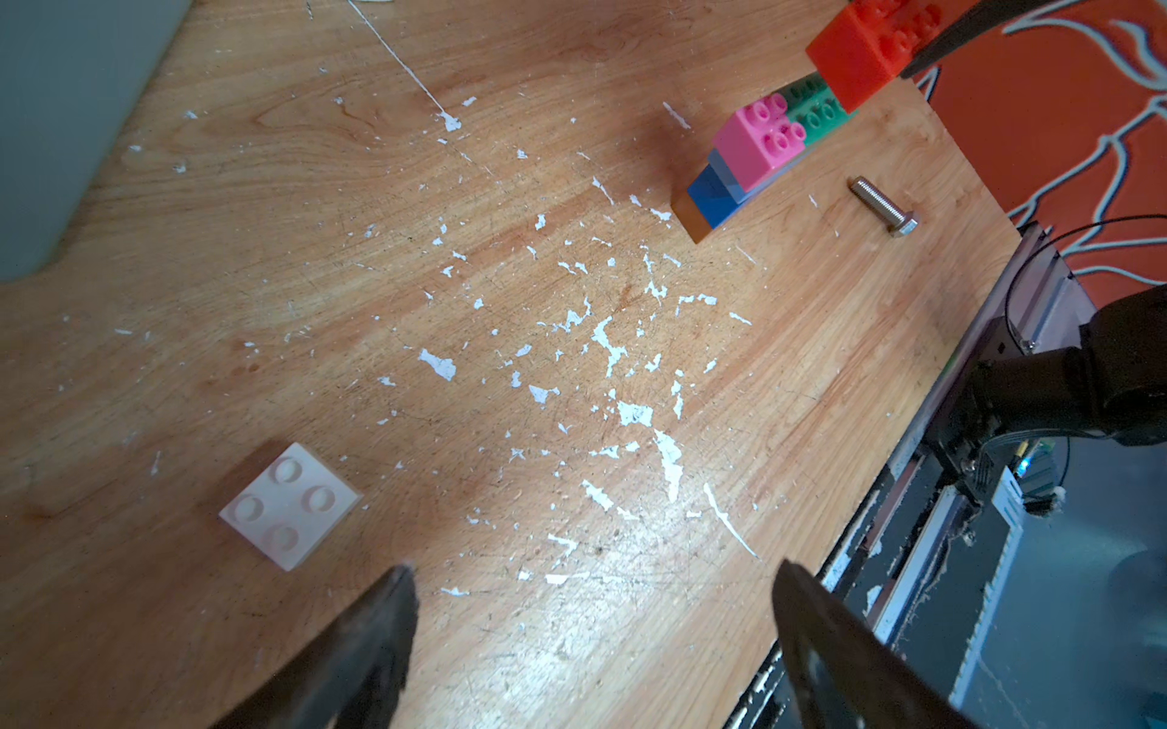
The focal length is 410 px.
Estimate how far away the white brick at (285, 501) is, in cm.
15.0
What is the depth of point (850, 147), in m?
0.403
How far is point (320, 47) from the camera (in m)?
0.229
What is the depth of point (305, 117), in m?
0.216
